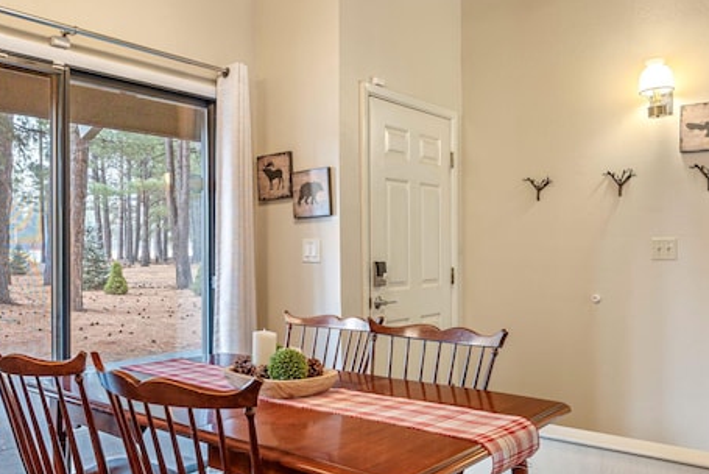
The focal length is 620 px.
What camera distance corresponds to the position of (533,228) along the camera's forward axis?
3814mm

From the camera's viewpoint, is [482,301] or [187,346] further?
[482,301]

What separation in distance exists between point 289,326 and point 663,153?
7.16 feet

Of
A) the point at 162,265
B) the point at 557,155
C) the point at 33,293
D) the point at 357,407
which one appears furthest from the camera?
the point at 557,155

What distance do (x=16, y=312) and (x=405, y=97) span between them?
230cm

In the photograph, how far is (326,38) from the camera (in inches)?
125

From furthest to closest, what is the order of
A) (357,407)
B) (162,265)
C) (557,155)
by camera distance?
1. (557,155)
2. (162,265)
3. (357,407)

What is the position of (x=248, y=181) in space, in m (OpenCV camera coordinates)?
(-0.56, -0.29, 3.22)

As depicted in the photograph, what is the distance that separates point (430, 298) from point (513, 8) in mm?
1823

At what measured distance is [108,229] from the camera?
2861 millimetres

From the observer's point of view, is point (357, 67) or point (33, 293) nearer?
point (33, 293)

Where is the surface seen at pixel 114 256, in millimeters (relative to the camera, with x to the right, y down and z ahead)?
(-1147, 93, 2882)

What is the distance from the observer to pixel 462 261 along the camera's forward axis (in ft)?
13.3

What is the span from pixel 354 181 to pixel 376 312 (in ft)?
2.32

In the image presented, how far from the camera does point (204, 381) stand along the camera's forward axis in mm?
1967

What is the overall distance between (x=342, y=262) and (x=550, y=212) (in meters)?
1.38

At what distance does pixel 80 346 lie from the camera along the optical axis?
8.95ft

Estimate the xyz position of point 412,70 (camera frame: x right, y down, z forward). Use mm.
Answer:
(328, -960, 3657)

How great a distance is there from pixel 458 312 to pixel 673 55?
1.83m

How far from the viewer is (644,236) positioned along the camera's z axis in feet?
11.3

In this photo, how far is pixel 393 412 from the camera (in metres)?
1.67

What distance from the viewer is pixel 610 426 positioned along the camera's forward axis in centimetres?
354

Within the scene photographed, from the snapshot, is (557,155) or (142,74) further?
(557,155)
